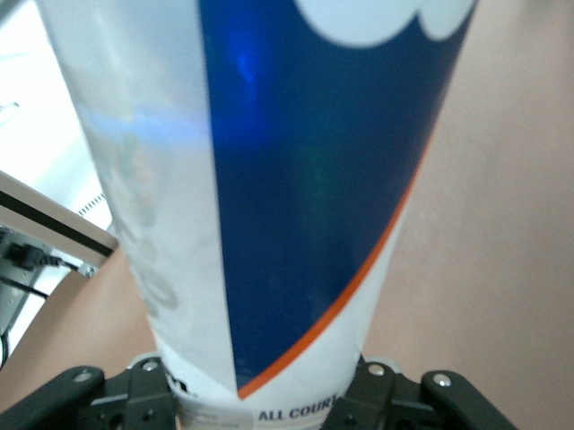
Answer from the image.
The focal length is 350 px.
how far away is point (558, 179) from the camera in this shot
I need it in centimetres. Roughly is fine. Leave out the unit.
31

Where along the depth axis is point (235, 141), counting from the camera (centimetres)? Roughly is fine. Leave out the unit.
5

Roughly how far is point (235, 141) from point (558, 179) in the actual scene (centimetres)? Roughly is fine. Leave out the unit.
36

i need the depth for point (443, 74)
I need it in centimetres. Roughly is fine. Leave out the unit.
6

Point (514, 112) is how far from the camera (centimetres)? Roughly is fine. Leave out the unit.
35

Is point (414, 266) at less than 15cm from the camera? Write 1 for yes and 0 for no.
0

